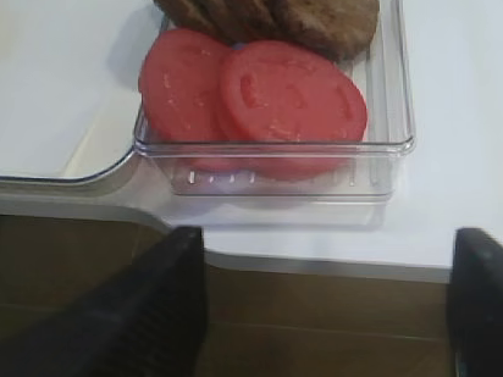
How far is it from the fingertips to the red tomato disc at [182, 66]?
211 mm
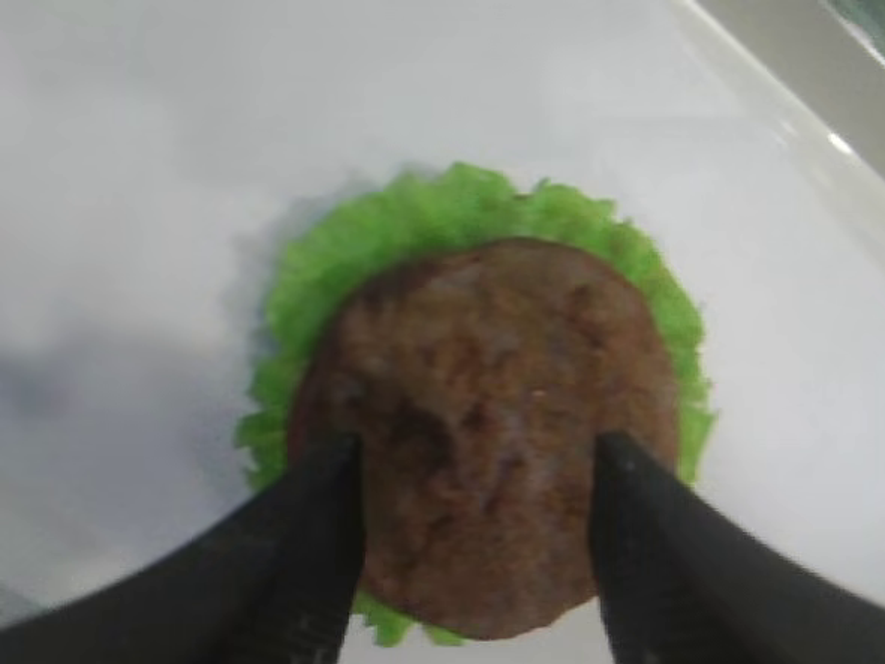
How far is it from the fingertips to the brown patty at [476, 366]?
39 mm
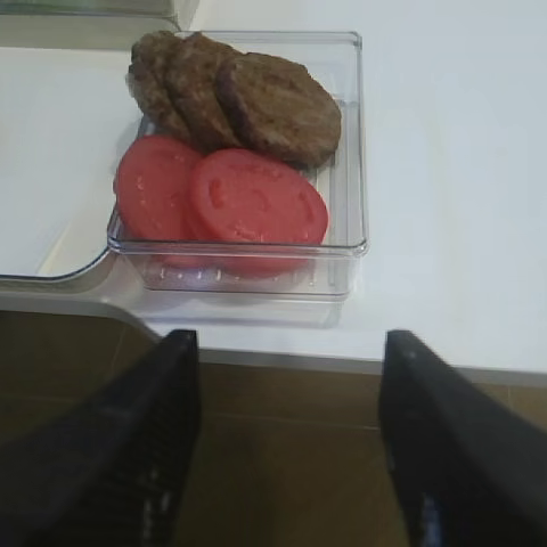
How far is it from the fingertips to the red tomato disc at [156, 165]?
219 mm
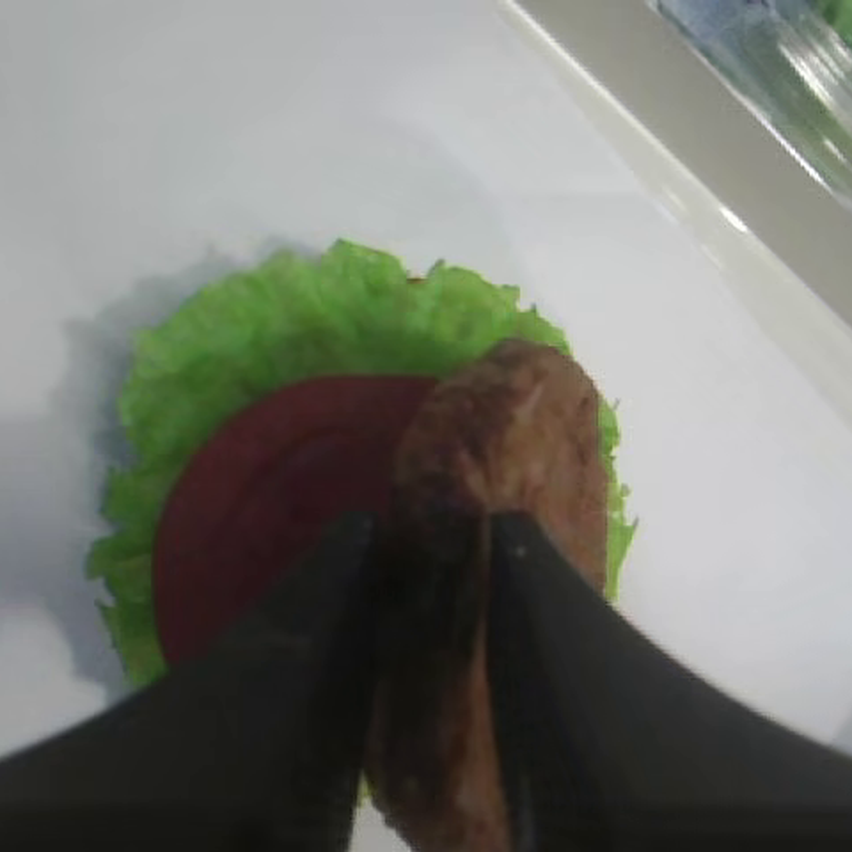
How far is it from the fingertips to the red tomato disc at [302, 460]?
57 mm
